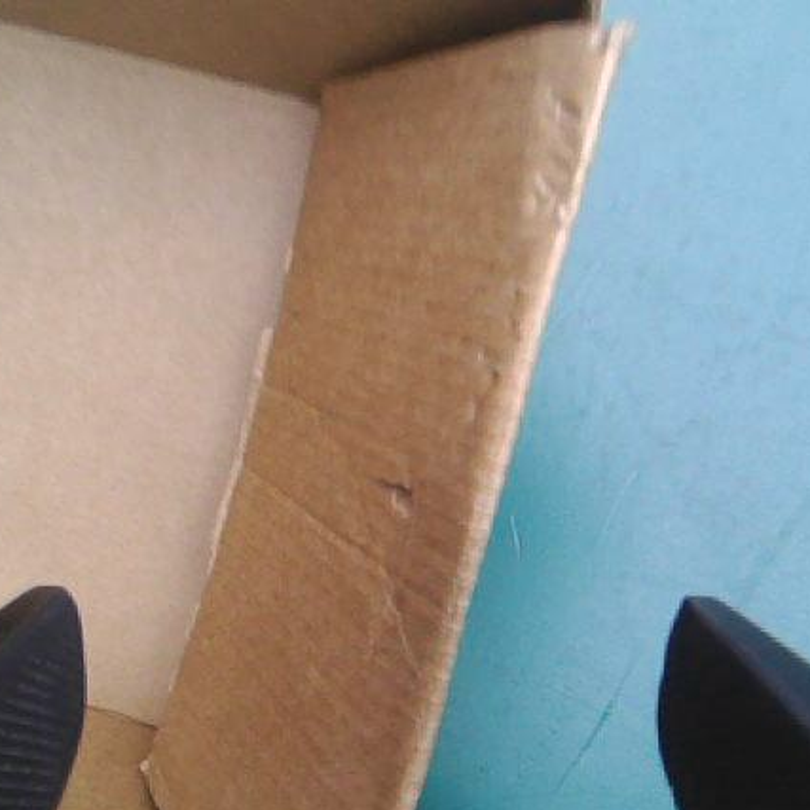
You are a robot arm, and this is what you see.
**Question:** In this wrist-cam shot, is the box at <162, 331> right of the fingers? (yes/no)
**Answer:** no

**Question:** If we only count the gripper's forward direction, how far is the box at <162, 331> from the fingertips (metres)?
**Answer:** approximately 0.143 metres

